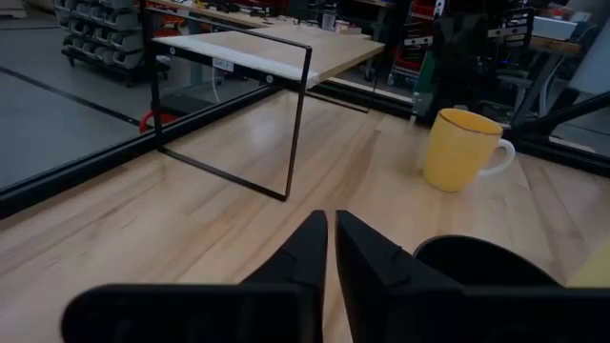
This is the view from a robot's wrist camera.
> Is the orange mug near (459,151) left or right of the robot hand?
right
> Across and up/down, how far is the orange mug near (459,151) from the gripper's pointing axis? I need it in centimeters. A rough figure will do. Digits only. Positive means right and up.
20, -6
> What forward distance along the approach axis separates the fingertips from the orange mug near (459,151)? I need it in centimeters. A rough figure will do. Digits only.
31
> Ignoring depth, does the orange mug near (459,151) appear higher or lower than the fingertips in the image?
higher
